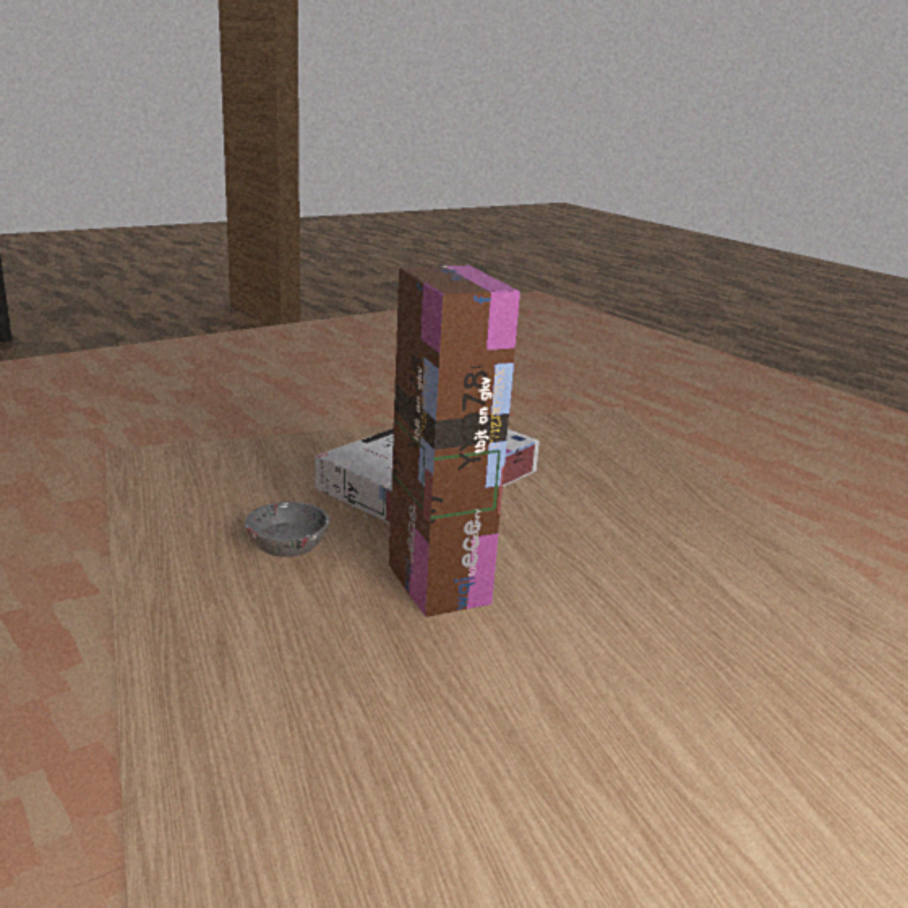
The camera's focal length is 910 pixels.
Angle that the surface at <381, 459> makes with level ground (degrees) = 0°
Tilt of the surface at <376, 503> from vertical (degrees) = 0°
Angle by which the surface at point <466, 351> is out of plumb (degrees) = 0°
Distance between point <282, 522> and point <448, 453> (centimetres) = 16.6 cm
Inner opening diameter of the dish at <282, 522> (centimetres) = 4.8 cm
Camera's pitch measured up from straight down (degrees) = 67°
